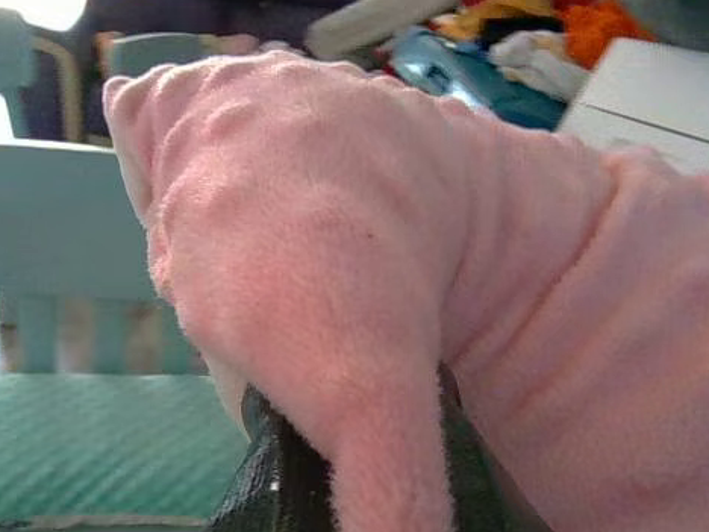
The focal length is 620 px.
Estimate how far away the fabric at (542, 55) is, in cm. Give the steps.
Real size ≈ 9.5 cm
Edge pixels: (530, 85), (551, 33)
Apparent size = √((551 − 530)² + (85 − 33)²) = 56 px
Distance = focal length × real size ÷ apparent size = 620 × 9.5 ÷ 56 = 105.2 cm
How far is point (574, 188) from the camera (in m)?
0.119
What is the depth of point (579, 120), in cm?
86.5
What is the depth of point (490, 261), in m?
0.108
